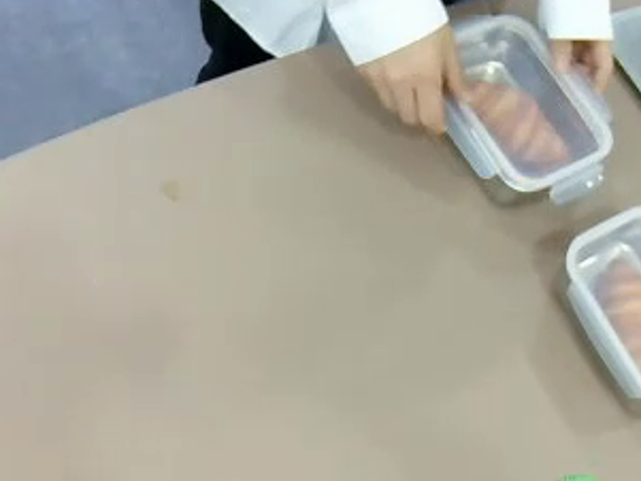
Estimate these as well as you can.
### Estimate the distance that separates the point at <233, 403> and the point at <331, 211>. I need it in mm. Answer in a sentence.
I get 207 mm.

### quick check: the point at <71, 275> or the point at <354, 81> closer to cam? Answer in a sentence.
The point at <71, 275> sits closer.

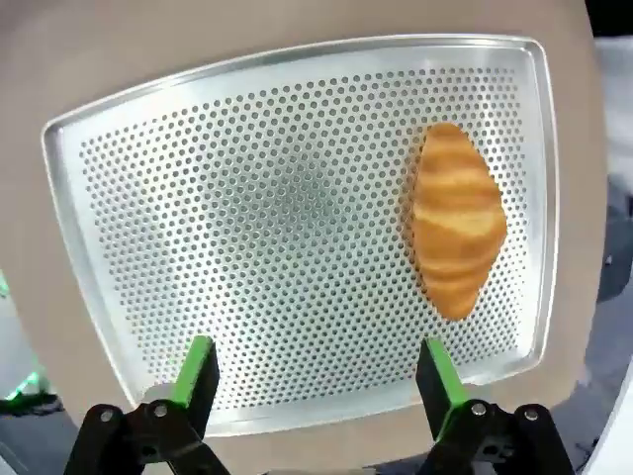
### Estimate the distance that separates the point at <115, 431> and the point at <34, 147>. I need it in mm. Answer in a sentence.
I get 270 mm.

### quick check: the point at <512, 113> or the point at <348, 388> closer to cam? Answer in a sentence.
The point at <512, 113> sits closer.

